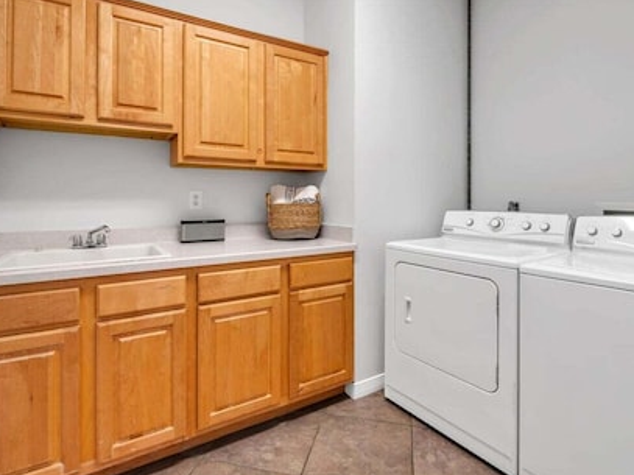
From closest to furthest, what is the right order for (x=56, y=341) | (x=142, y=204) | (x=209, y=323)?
(x=56, y=341), (x=209, y=323), (x=142, y=204)

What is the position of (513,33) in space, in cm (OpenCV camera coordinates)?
(131, -137, 233)

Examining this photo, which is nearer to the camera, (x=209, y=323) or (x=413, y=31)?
(x=209, y=323)

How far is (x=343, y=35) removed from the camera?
2147 millimetres

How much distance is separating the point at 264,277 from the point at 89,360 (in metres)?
0.75

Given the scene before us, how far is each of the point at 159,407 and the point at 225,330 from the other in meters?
0.38

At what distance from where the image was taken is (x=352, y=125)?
211 cm

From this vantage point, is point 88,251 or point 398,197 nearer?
point 88,251

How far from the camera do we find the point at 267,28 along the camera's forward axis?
94.4 inches

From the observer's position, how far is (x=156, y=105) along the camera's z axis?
1.81 m

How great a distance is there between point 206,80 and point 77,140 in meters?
0.74

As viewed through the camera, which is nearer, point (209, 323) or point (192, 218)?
point (209, 323)

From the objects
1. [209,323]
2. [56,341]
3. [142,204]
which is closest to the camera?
[56,341]

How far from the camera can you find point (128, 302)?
1.54 metres

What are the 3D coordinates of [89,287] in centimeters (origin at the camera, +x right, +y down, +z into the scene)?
(-86, 18, 147)

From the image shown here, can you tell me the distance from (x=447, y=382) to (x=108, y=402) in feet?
4.73

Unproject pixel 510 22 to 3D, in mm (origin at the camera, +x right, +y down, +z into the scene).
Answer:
(1302, -1453, 2342)

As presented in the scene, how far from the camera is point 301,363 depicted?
6.60 feet

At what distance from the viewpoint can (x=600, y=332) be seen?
1265mm

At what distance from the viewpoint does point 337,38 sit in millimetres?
2199

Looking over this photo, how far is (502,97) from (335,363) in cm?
204

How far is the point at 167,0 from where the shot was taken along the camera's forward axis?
6.85ft

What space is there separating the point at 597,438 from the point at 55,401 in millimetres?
1896
